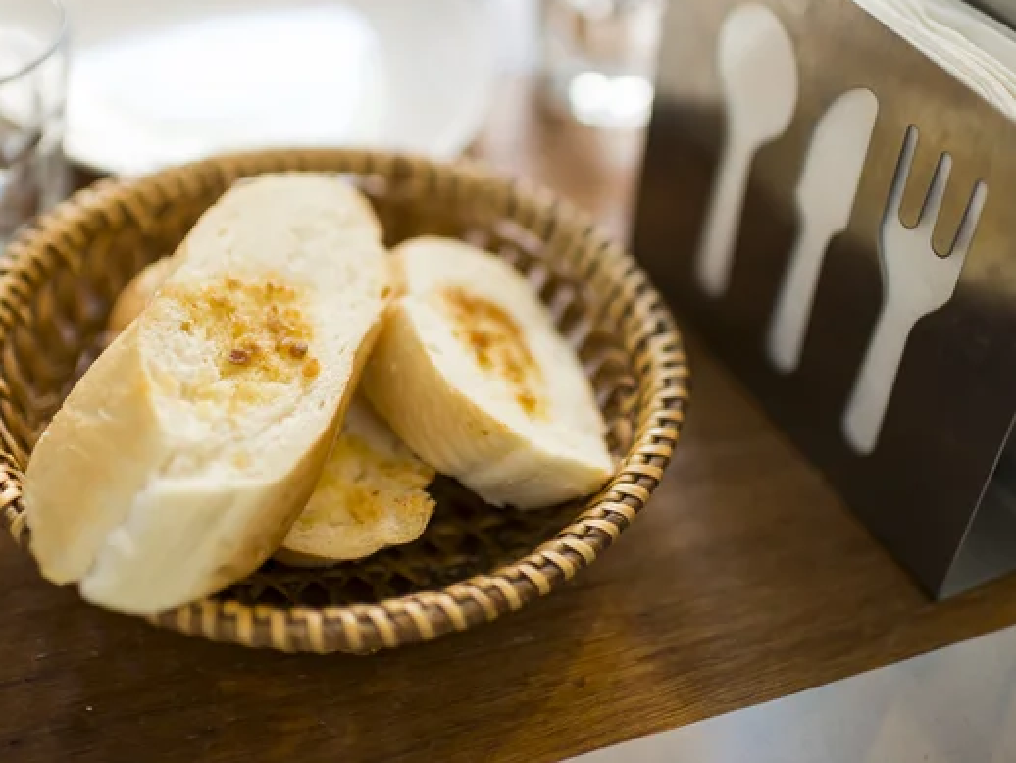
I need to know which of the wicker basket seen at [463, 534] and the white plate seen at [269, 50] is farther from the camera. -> I think the white plate.
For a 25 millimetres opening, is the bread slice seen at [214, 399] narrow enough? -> no
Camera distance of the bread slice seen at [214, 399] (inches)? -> It's 17.0 inches away.
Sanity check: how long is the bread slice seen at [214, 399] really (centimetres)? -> 11.4 centimetres or so.
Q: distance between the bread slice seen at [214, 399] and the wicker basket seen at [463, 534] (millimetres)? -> About 85 millimetres.
